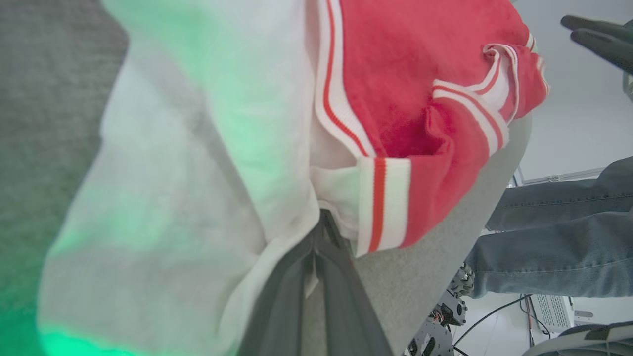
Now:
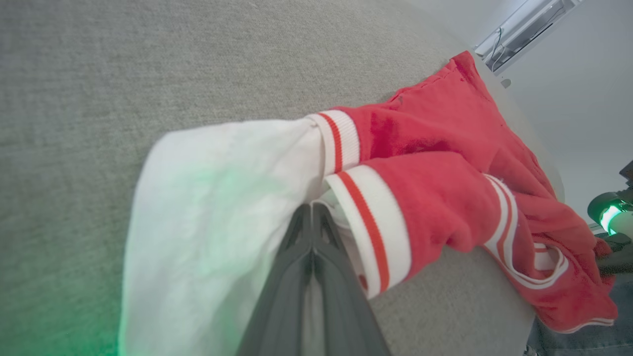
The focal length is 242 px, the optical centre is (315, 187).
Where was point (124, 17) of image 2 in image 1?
out of view
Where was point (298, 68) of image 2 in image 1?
out of view
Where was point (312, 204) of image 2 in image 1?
moved
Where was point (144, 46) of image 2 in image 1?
out of view
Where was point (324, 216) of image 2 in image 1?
on the gripper
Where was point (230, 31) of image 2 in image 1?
out of view
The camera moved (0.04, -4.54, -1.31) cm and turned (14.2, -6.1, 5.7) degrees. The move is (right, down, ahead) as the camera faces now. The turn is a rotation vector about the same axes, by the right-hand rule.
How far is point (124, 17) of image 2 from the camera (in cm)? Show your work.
Same point in image 1: out of view, so can't triangulate
Estimated depth ≈ 10.0 cm
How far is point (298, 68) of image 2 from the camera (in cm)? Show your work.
Same point in image 1: out of view, so can't triangulate
Estimated depth ≈ 13.8 cm
